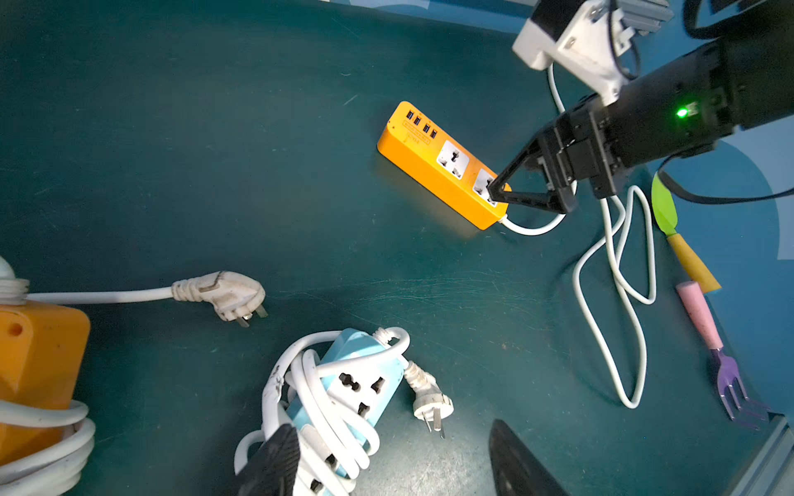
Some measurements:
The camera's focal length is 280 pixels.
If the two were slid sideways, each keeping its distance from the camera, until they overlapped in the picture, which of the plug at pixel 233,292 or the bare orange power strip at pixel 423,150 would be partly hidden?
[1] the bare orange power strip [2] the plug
[1] the bare orange power strip
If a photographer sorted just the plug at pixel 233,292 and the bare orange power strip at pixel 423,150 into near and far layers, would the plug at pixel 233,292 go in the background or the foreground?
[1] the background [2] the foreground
[2] the foreground
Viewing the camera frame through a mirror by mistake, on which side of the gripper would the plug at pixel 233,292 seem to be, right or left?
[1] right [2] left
[1] right
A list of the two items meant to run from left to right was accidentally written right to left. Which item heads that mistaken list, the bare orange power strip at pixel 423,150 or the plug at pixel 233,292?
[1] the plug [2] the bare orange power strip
[2] the bare orange power strip
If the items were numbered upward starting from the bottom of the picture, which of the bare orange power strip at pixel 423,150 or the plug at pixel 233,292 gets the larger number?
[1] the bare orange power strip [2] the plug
[1] the bare orange power strip
